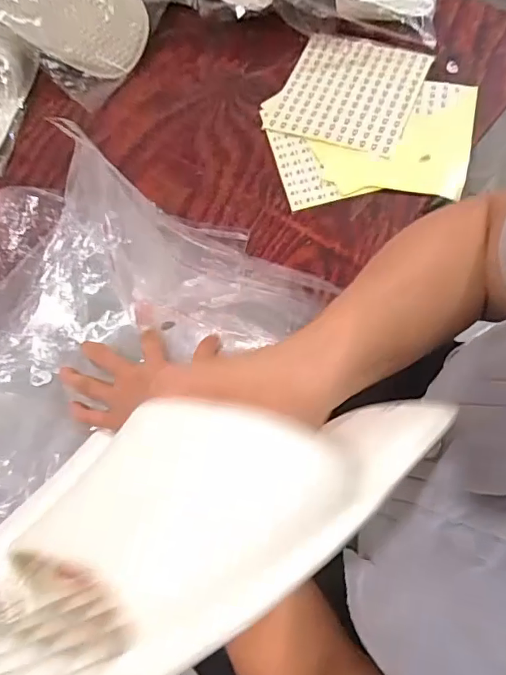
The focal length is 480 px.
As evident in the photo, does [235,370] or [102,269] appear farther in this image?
[102,269]

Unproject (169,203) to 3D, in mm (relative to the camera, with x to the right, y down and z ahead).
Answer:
(-92, -140, 582)

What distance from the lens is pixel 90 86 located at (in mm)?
701

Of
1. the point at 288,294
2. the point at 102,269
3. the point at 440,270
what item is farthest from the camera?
the point at 102,269

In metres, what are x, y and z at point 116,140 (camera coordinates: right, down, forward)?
(-0.163, -0.227, 0.648)

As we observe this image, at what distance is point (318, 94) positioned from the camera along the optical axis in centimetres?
65.6

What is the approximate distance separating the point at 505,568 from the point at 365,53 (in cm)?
66.9

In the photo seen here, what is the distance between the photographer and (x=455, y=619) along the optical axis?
196 mm

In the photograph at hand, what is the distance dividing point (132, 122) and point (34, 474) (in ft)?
1.46

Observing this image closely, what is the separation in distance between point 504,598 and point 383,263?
0.22m

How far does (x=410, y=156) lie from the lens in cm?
58.5

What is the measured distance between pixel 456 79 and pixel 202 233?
374mm

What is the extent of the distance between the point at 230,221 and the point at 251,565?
1.556 feet

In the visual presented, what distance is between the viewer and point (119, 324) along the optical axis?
51.0 cm

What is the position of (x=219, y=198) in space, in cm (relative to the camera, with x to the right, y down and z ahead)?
(-3.6, -14.9, 59.0)

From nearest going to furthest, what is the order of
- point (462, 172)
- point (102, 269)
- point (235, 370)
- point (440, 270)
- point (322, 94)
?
1. point (235, 370)
2. point (440, 270)
3. point (102, 269)
4. point (462, 172)
5. point (322, 94)

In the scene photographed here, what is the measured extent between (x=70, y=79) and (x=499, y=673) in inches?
30.43

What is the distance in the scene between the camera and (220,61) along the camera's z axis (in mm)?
699

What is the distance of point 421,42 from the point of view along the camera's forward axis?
2.174 feet

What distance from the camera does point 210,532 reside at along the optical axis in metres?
0.14

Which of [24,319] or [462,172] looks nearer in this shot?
[24,319]

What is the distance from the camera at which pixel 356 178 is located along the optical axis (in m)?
0.58
